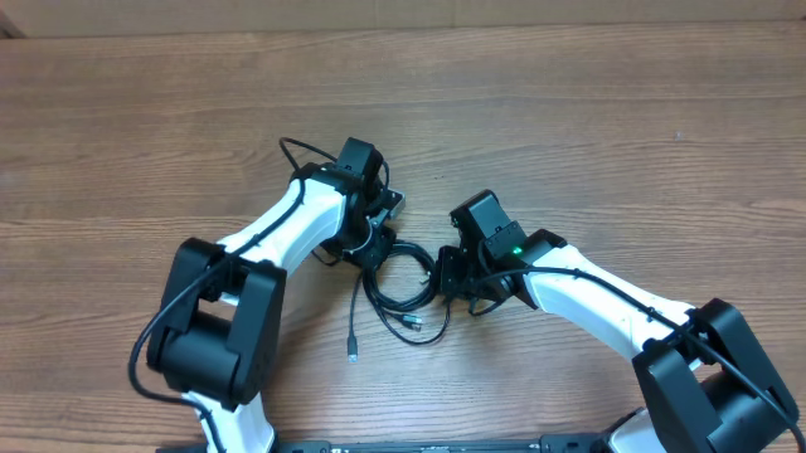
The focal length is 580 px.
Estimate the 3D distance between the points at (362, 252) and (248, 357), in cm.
35.5
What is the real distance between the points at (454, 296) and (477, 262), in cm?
6.8
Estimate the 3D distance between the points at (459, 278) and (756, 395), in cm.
39.6
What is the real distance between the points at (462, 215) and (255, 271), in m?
0.309
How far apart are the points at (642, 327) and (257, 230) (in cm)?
35.0
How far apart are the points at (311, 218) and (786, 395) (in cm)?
43.8
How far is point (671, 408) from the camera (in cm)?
43.8
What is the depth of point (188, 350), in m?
0.480
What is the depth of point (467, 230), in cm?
71.5
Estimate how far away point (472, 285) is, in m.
0.765
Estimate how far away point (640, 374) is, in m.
0.454
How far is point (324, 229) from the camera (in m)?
0.619
